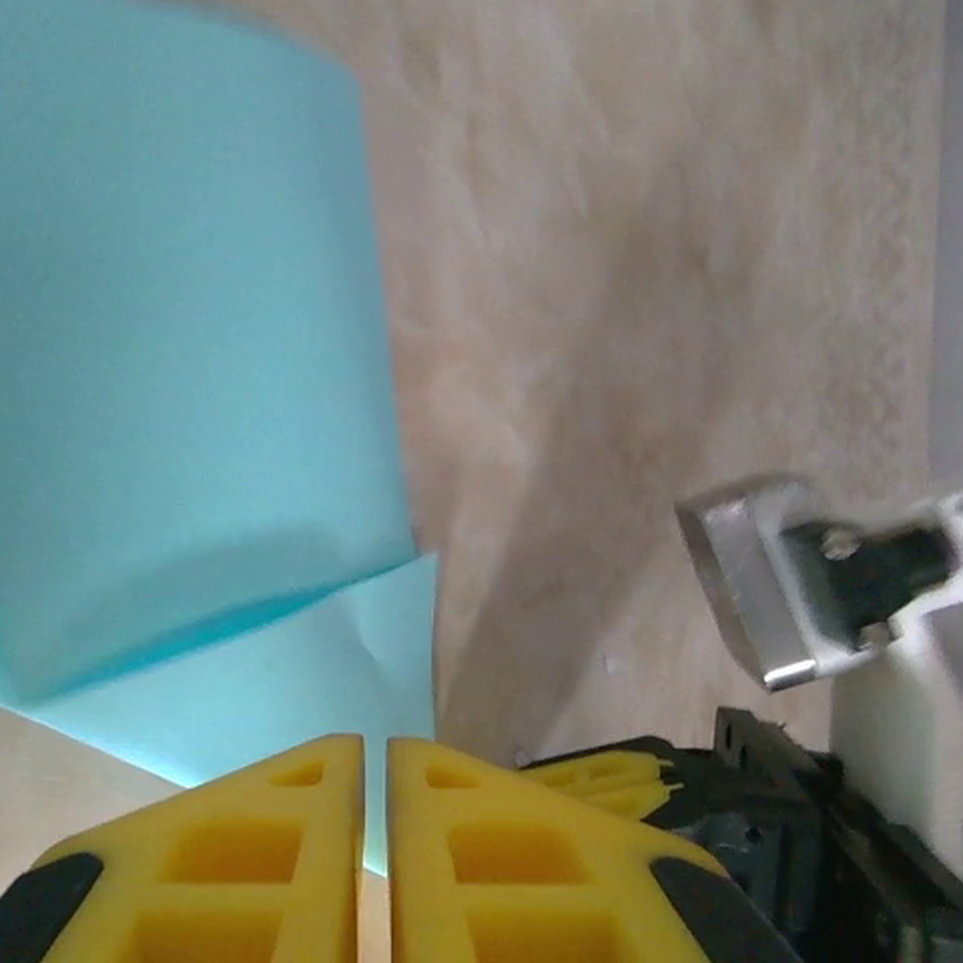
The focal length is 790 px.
lateral offset of the thin turquoise-blue square sheet at (109, 195) from the gripper fingers, in centimeters? Tell me briefly. Answer: Probably 5 cm left.
Along the approach direction, how far must the gripper still advance to reach the thin turquoise-blue square sheet at (109, 195), in centimeters? Tell me briefly. Answer: About 7 cm.
